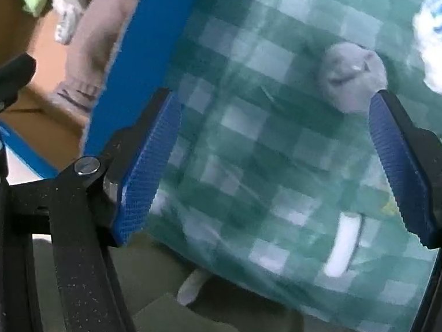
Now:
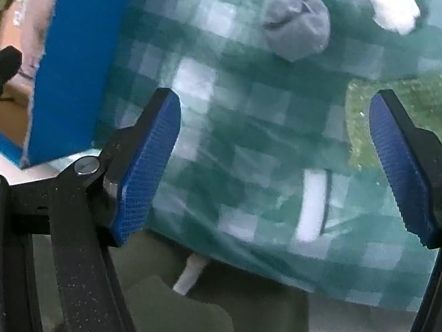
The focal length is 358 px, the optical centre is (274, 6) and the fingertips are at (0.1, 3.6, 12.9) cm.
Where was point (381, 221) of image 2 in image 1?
[402, 262]
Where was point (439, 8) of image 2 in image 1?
out of view
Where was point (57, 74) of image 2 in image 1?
[112, 105]
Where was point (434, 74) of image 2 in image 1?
out of view
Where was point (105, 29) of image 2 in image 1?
[159, 60]
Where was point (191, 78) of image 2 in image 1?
[241, 117]
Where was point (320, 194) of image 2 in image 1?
[352, 235]
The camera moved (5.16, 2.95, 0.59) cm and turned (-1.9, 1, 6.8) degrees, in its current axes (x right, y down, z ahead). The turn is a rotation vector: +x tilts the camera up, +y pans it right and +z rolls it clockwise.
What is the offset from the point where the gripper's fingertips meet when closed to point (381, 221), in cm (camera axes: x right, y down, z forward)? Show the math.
Same point in image 1: (402, 262)
Lens distortion: too large to triangulate
Estimated depth ~ 27.1 cm
Right of the camera ~ 9.7 cm
Down from the camera ~ 19.5 cm
Offset = (right, down, depth) - fingertips = (9.7, 19.5, 27.1) - (0.1, 3.6, 12.9) = (9.6, 15.9, 14.2) cm
Would closing now pinch that exact spot? no
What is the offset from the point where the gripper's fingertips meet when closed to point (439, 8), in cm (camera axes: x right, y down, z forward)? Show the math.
Same point in image 1: out of view, so can't triangulate
Estimated depth ~ 30.4 cm
Right of the camera ~ 15.3 cm
Down from the camera ~ 0.2 cm
Offset = (right, down, depth) - fingertips = (15.3, 0.2, 30.4) - (0.1, 3.6, 12.9) = (15.2, -3.4, 17.5) cm
Would closing now pinch that exact spot? no
